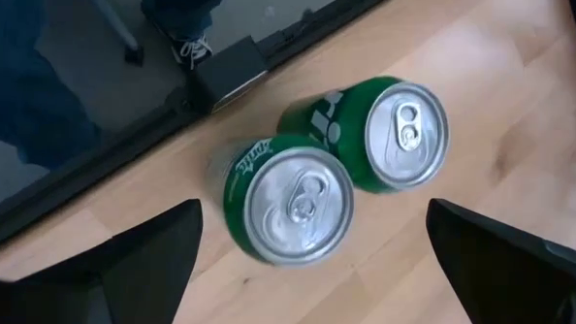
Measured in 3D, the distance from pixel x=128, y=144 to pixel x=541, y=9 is 0.47 m.
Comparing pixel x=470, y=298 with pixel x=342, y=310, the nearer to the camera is pixel x=470, y=298.
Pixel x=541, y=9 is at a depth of 0.37 m.
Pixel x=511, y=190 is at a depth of 0.37 m.
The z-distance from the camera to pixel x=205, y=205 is 0.25 m.
